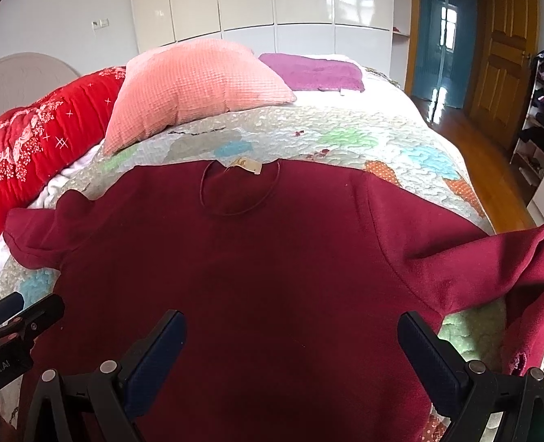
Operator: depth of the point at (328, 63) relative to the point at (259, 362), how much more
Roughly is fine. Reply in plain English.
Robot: About 57 cm.
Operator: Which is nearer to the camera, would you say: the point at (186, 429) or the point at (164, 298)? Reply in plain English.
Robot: Should be the point at (186, 429).
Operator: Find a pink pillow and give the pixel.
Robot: (192, 87)
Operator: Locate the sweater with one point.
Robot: (246, 277)
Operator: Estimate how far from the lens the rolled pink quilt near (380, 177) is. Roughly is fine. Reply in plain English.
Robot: This image doesn't seem to have a rolled pink quilt in it.
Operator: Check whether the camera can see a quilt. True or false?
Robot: true
